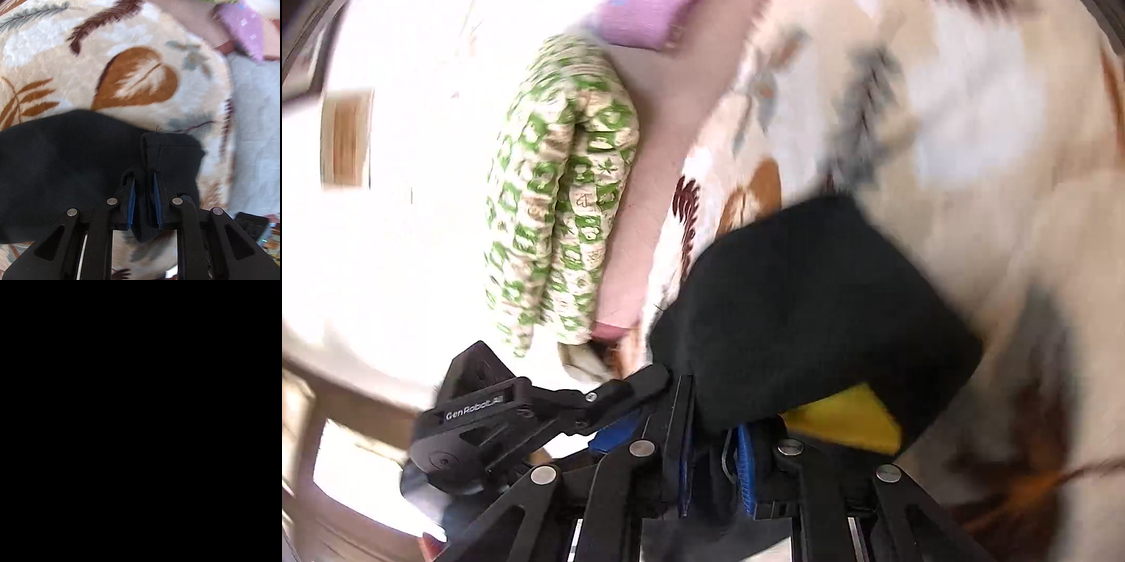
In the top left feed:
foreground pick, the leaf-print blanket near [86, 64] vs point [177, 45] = leaf-print blanket near [86, 64]
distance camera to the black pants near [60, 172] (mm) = 120
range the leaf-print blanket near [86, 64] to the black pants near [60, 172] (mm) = 138
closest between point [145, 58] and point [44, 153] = point [44, 153]
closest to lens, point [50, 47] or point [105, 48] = point [50, 47]
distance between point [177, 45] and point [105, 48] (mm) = 183
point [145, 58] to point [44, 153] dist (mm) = 203
